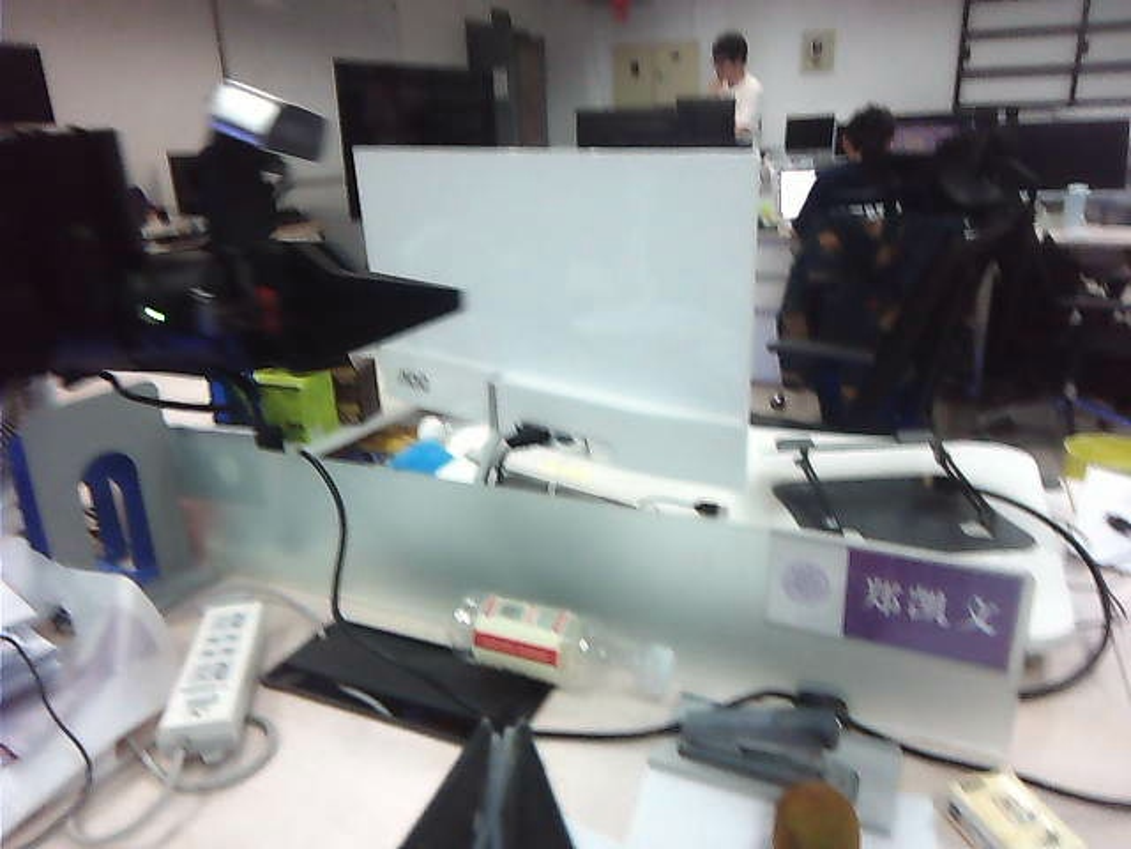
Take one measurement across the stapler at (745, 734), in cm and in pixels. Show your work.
Physical size ≈ 11.4 cm
Edge pixels: (682, 722), (833, 753)
Apparent size = √((833 − 682)² + (753 − 722)²) = 154 px
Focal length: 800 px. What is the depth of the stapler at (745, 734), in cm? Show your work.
Depth = focal length × physical size / apparent size = 800 × 11.4 / 154 = 59.2 cm
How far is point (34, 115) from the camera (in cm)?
331.0
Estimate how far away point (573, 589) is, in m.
0.761
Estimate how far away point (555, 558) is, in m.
0.755
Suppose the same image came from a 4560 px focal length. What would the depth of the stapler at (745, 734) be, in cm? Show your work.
Depth = focal length × physical size / apparent size = 4560 × 11.4 / 154 = 337.6 cm
